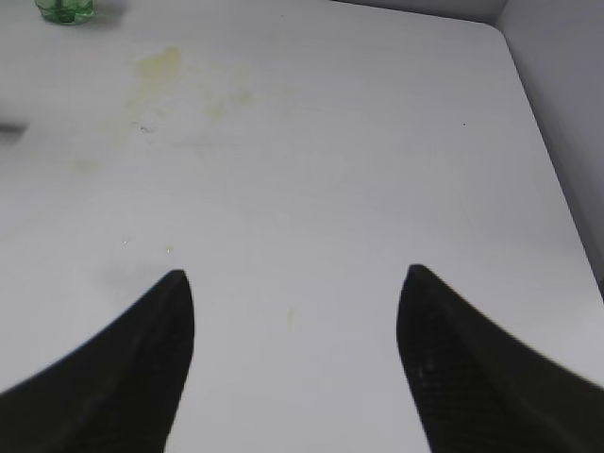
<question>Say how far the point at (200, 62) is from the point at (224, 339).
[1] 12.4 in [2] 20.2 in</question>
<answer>1</answer>
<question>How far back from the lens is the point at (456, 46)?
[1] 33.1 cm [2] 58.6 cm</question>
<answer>2</answer>
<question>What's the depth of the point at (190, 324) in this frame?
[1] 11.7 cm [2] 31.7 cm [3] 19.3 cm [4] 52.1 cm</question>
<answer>1</answer>
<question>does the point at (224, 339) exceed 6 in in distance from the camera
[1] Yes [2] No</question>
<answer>1</answer>
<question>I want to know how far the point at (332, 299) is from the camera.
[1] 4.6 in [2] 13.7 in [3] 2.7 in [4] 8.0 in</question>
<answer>2</answer>
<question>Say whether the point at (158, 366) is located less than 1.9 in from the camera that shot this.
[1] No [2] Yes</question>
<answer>1</answer>
